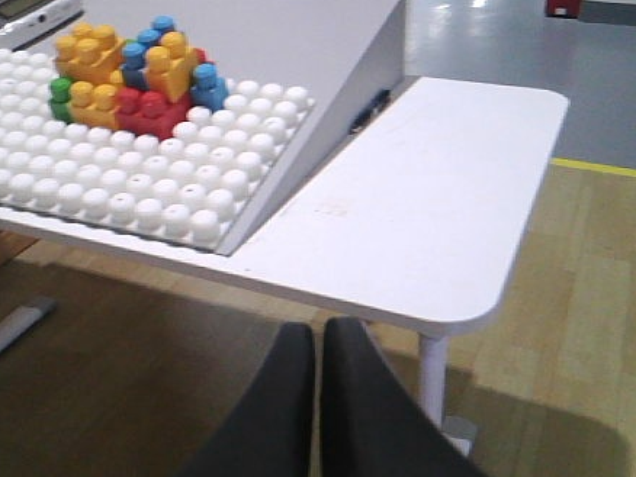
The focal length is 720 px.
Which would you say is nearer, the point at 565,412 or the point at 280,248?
the point at 280,248

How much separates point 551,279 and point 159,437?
0.972 m

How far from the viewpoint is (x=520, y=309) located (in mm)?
1643

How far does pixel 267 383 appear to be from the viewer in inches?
3.79

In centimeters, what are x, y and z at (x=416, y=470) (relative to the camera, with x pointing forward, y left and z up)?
(7.6, -1.0, -2.4)

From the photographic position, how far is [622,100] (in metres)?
2.730

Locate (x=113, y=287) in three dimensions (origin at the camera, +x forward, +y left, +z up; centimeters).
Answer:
(172.4, 48.3, -11.6)

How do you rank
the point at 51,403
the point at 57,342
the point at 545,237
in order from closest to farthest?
the point at 51,403 → the point at 57,342 → the point at 545,237

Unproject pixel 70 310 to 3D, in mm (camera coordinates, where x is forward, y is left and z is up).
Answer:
(1652, 559, -163)

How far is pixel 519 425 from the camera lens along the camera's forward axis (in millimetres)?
1358

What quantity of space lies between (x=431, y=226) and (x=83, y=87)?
40.8 centimetres

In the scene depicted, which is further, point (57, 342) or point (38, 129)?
point (57, 342)

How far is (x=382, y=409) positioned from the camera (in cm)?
8.9

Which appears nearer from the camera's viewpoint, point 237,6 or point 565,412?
point 237,6

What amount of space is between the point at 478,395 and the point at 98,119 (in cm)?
94.9

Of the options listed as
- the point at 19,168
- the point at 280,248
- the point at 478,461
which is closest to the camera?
the point at 280,248

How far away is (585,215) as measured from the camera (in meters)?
1.976

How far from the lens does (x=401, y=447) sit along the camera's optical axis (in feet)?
0.265

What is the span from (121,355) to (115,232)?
885mm

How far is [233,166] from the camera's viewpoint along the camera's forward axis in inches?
28.28

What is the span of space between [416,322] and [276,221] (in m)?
0.192

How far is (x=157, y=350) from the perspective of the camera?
153.0 centimetres

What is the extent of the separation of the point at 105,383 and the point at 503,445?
76.7cm
